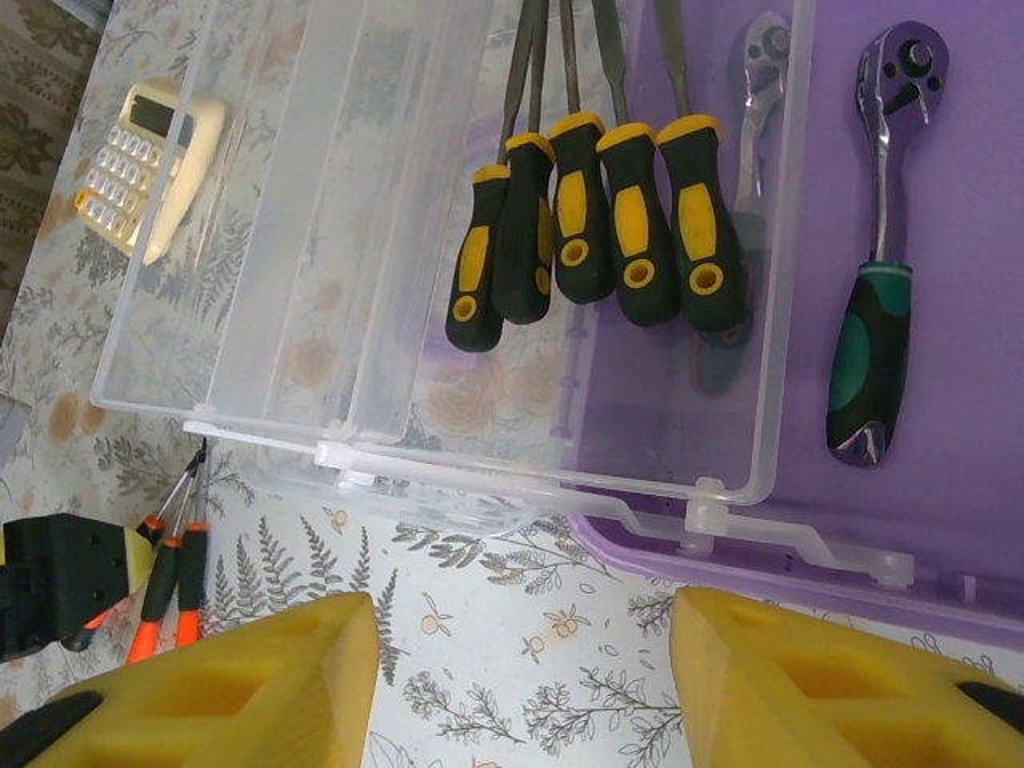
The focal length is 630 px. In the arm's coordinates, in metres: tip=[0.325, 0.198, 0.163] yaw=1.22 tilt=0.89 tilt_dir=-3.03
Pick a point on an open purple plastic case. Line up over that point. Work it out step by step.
Open purple plastic case: pixel (962, 240)
Where the gripper would land: (729, 605)
Gap right in the picture ≈ 0.092 m
Gap up in the picture ≈ 0.113 m
Picture right, in the arm's axes = (cos(yaw), sin(yaw)) = (cos(1.22), sin(1.22)) = (0.344, 0.939)
Picture up, in the arm's axes = (-sin(yaw), cos(yaw)) = (-0.939, 0.344)
Move = gap right × picture right + gap up × picture up = 0.092 × (0.344, 0.939) + 0.113 × (-0.939, 0.344) = (-0.074, 0.125) m
Goal = tip + move = (0.325, 0.198) + (-0.074, 0.125) = (0.251, 0.323) m
Length of the move = √((-0.074)² + 0.125²) = 0.145 m
Lined up before moving (within 0.02 m)? 0.145 ≥ 0.02, so no
